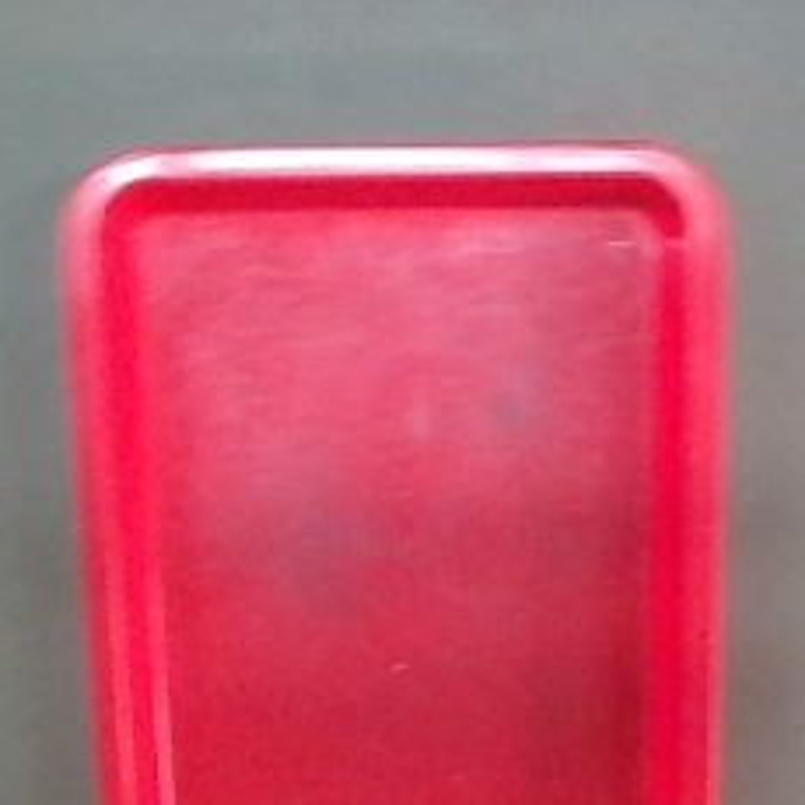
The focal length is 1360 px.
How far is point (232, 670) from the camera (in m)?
0.60
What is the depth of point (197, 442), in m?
0.58
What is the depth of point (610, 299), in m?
0.57
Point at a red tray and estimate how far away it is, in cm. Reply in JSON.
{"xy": [393, 393], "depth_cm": 57.7}
